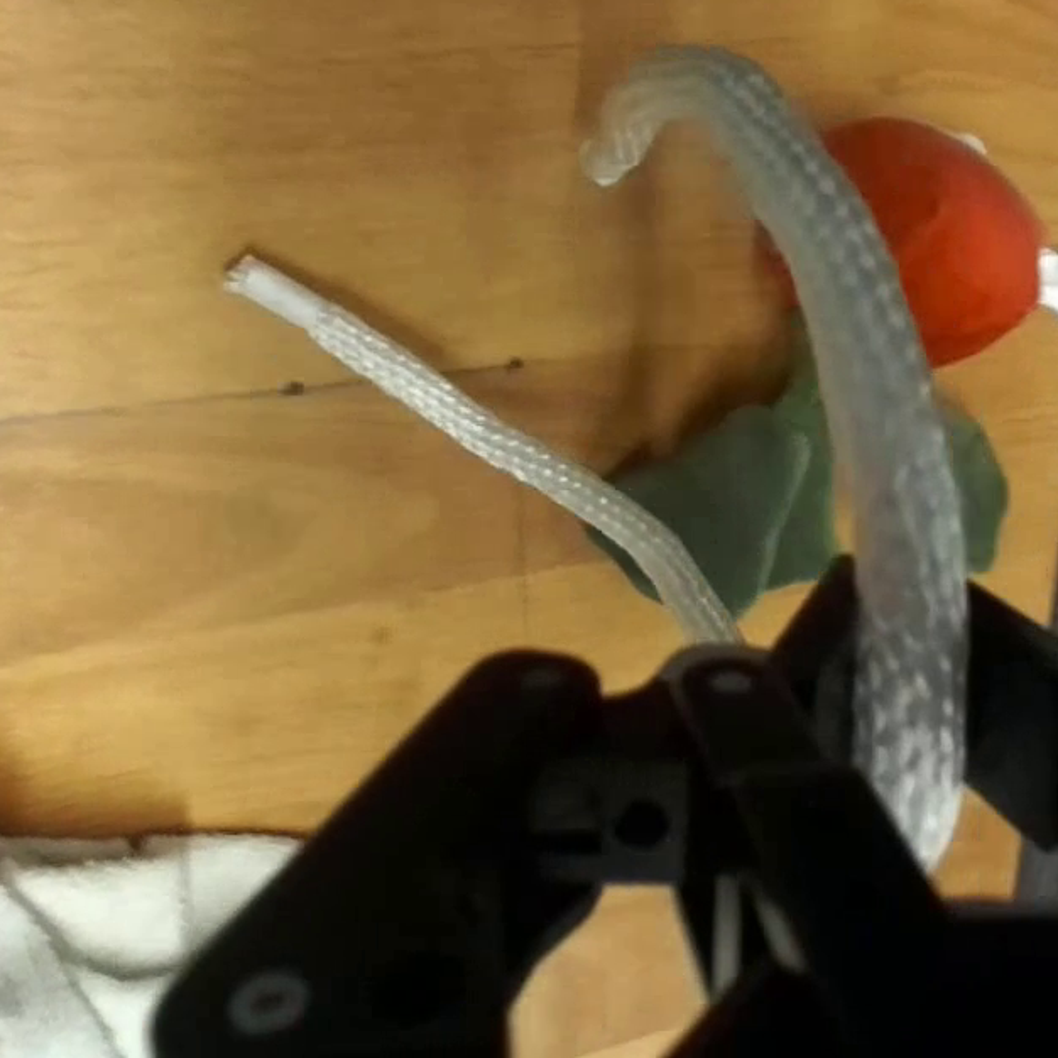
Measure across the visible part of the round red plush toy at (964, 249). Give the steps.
Actual span ≈ 7.4 cm
Edge pixels: (901, 118), (1005, 335)
Span in pixels = √((1005 - 901)² + (335 - 118)²) = 241 px
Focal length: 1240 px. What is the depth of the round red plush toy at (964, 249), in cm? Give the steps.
Distance from the camera = focal length × actual span / span in pixels = 1240 × 7.4 / 241 = 38.1 cm
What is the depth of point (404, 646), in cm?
41.9
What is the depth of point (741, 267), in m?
0.413
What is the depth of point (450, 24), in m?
0.350
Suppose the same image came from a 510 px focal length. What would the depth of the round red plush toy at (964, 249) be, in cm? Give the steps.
Distance from the camera = focal length × actual span / span in pixels = 510 × 7.4 / 241 = 15.7 cm
